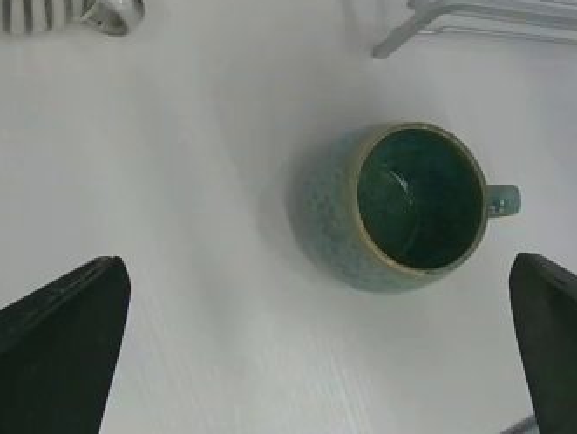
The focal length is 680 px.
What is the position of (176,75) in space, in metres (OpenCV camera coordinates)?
(-0.072, -0.092, 0.441)

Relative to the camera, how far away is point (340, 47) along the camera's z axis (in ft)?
1.589

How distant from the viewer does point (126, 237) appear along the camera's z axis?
41.7 cm

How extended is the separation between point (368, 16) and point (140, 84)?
0.584ft

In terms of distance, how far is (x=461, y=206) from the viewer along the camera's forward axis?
1.376 feet

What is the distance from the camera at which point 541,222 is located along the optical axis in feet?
1.720

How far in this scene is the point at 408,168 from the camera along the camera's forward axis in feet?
1.440

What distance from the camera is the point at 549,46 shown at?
1.811 ft

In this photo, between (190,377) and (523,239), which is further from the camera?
(523,239)

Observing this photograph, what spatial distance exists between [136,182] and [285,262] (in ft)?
0.353

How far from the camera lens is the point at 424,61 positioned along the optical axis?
0.507m

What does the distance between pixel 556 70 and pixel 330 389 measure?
1.052 feet

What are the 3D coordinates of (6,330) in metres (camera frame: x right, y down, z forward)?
(-0.042, 0.017, 0.103)

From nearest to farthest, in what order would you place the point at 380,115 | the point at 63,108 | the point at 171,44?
the point at 63,108
the point at 171,44
the point at 380,115

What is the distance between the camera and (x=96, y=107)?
0.421 m

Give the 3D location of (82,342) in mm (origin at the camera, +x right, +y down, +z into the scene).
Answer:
(-37, 23, 125)

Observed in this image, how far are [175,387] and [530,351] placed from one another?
0.313m

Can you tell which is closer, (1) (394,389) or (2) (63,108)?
(2) (63,108)

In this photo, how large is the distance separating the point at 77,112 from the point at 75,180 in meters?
0.042

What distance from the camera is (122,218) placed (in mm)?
418

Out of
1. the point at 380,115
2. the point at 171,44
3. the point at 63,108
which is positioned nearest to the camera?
the point at 63,108

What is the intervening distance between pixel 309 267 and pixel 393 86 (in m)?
0.149
